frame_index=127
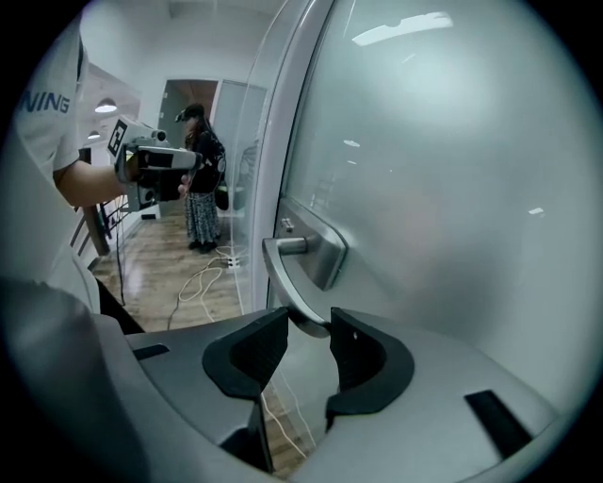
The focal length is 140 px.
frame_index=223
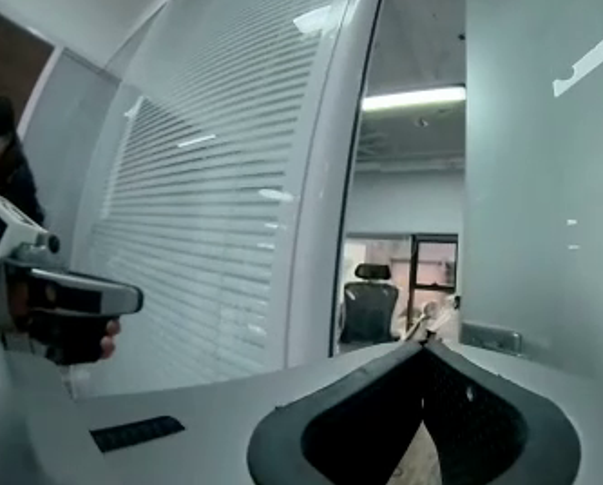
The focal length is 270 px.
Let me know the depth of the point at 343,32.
From the lens, the point at 343,32 is about 36.9 centimeters away.
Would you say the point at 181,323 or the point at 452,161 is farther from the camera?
Of the two, the point at 181,323 and the point at 452,161, the farther is the point at 452,161.
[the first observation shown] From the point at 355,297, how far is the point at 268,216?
The segment joining the point at 355,297 and the point at 268,216 has a length of 18.5 centimeters.
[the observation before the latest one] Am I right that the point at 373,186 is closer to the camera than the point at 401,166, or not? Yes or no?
No
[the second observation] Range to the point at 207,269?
The photo places the point at 207,269 at a depth of 48.6 centimeters.
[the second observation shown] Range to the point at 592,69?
The camera's distance to the point at 592,69 comes out to 17.2 centimeters.
